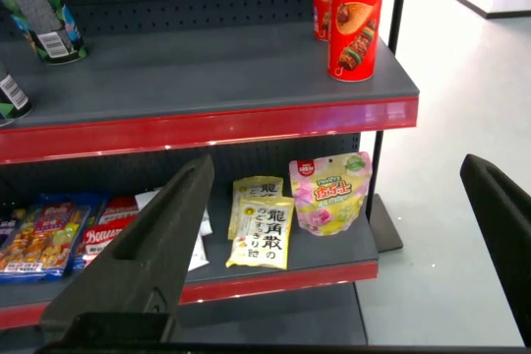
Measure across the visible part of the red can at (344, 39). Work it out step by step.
Physical size ≈ 6.4 cm
Endpoints: (327, 39), (376, 41)
Size in the image = √((376 - 327)² + (41 - 39)²) = 49 px
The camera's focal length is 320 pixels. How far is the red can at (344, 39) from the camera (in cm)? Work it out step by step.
Distance from the camera = focal length × physical size / size in the image = 320 × 6.4 / 49 = 41.8 cm
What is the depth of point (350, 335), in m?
1.036
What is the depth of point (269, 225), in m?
0.780
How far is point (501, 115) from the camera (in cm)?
205.9
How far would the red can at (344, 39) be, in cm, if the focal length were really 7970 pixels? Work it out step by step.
Distance from the camera = focal length × physical size / size in the image = 7970 × 6.4 / 49 = 1041.0 cm
